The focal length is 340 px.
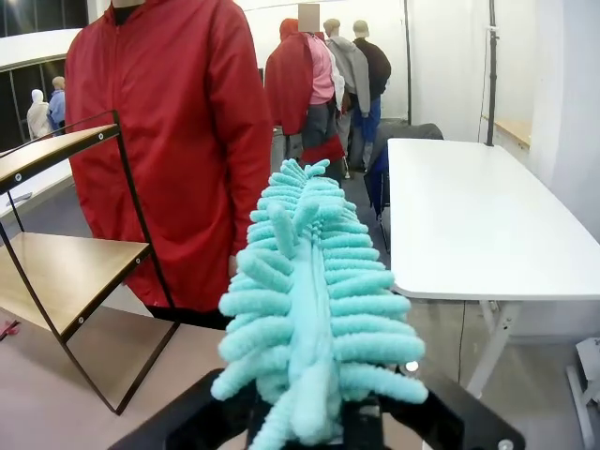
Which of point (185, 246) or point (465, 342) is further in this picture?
point (465, 342)

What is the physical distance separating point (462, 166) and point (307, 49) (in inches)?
53.03

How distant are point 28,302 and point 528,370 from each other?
5.676 ft

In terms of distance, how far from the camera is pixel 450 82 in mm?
2923

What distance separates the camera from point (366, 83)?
283.8cm

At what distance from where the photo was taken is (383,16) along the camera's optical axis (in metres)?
3.456

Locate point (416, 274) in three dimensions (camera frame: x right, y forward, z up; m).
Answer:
(0.221, 0.611, -0.076)

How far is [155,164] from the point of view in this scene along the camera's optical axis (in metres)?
0.556

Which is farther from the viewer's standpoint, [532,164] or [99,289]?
[532,164]

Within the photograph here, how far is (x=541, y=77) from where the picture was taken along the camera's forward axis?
1053mm

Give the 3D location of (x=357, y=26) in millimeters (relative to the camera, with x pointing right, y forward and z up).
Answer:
(543, 2729, 1950)

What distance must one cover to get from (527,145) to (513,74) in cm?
184.6

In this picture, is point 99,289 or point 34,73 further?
point 34,73

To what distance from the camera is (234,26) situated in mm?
520

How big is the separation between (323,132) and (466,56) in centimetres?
192.1

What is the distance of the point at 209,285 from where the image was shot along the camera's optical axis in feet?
2.214

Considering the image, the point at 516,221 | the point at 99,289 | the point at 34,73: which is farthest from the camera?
the point at 34,73

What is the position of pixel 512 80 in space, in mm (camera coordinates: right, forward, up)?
(2124, 2652, 1538)

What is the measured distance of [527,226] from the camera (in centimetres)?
73.1

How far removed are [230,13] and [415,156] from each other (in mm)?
949

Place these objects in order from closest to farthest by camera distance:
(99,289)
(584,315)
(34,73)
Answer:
(99,289) → (584,315) → (34,73)

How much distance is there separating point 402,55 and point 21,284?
420.8 centimetres

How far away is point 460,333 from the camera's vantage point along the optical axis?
141.6cm
